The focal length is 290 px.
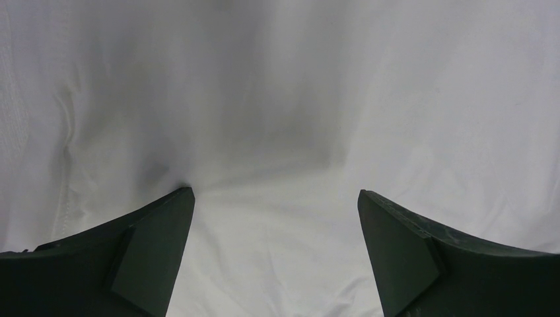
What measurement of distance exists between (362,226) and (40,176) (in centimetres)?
15.0

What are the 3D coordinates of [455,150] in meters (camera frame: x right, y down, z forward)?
(0.120, -0.005, 0.193)

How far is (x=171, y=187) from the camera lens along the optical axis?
14.5 cm

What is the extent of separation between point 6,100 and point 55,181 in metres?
0.038

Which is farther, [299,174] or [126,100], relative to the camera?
[299,174]

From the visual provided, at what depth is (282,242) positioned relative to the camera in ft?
0.627

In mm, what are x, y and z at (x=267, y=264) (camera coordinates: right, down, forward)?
(-8, 74, 199)

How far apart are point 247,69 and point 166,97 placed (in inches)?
1.43

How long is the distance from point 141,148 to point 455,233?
128mm

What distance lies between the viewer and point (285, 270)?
0.208 metres

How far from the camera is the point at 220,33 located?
0.114m

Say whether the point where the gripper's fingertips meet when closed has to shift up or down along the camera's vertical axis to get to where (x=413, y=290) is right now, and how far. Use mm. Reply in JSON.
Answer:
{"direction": "down", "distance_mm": 23}

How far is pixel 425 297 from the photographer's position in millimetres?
82

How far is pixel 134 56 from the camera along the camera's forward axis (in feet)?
0.358

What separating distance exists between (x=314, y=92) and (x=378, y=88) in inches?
1.45

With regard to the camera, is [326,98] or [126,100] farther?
[326,98]

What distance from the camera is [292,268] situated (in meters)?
0.210

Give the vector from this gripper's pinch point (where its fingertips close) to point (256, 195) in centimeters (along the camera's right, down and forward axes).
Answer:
(-1.0, 0.3, 1.4)

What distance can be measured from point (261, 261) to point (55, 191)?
0.409 feet

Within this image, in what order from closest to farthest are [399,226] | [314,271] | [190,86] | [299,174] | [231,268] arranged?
[399,226] → [190,86] → [299,174] → [231,268] → [314,271]

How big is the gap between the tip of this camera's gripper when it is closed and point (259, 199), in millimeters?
19

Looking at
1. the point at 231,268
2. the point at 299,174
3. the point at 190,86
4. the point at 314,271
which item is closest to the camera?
the point at 190,86

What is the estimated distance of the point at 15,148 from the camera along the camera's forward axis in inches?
4.49

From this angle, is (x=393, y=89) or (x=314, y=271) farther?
(x=314, y=271)

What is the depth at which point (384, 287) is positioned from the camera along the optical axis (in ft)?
0.376

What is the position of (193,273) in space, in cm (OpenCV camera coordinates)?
(-5.6, 7.4, 18.2)

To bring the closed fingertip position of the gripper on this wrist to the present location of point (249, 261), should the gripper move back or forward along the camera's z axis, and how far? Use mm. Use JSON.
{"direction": "forward", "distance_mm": 43}
